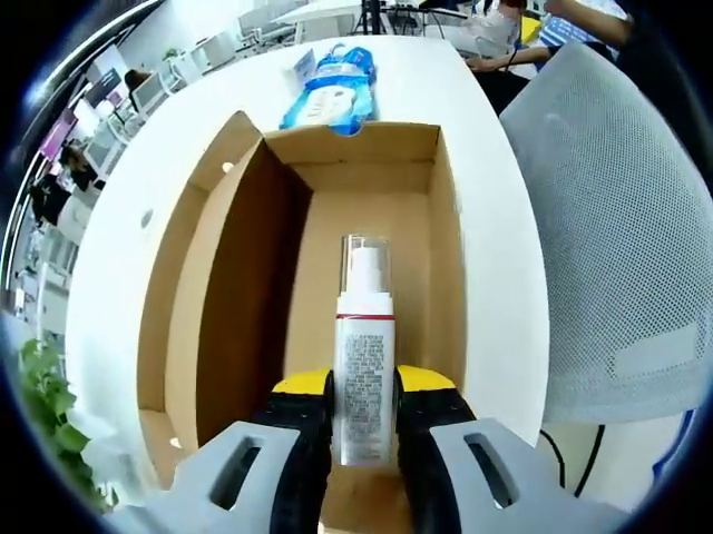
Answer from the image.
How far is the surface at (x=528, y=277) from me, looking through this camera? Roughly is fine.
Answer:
The camera is 20 cm from the surface at (x=528, y=277).
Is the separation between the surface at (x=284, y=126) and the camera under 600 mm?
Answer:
yes
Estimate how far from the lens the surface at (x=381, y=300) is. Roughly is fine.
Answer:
About 11 cm.
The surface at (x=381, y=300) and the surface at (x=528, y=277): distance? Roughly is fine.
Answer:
Just about 19 cm.
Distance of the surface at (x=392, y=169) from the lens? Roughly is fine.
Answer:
Somewhere near 21 cm.
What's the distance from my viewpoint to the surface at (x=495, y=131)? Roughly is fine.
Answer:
Somewhere near 27 cm.
